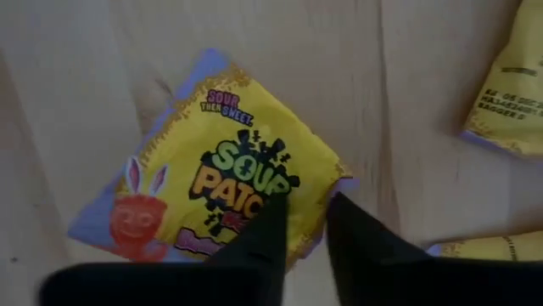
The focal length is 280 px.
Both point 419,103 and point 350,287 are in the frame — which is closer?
point 350,287

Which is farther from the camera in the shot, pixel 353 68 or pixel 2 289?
pixel 2 289

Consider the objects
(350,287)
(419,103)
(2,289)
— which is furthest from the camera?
(2,289)

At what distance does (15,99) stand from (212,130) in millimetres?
76

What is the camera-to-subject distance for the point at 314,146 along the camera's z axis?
3.54 inches

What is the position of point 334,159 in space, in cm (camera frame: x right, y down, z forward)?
(2.0, 0.2, 9.2)

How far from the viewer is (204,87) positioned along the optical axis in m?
0.091

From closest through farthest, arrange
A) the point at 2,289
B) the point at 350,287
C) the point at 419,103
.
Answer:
the point at 350,287, the point at 419,103, the point at 2,289

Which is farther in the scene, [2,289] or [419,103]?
[2,289]

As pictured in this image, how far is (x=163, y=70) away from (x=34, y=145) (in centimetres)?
5.9

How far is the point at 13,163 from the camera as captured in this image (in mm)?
105

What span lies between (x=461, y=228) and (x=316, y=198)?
66mm

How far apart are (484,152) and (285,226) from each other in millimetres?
81

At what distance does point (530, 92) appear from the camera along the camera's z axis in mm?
90

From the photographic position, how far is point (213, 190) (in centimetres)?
9.0

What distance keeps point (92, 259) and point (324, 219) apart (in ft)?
0.325

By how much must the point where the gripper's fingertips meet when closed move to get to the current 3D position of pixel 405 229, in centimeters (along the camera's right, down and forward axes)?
(4.3, 1.2, 0.2)

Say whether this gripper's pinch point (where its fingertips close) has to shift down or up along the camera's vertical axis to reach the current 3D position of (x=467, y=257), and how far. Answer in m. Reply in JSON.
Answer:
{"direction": "down", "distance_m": 0.023}

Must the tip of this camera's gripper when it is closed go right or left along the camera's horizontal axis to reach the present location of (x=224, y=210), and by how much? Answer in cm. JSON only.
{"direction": "left", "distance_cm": 2.7}

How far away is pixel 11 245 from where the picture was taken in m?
0.114

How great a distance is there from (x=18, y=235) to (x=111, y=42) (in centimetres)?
9.0

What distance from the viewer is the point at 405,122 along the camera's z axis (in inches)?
3.95

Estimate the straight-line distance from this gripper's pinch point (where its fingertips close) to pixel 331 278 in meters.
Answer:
0.038

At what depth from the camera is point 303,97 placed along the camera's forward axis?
0.098 metres

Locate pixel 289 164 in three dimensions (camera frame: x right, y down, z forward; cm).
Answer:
(0.5, 0.3, 9.0)

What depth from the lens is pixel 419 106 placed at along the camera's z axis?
9.9 cm

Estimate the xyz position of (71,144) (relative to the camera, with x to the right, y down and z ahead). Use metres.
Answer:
(-0.077, -0.004, 0.103)
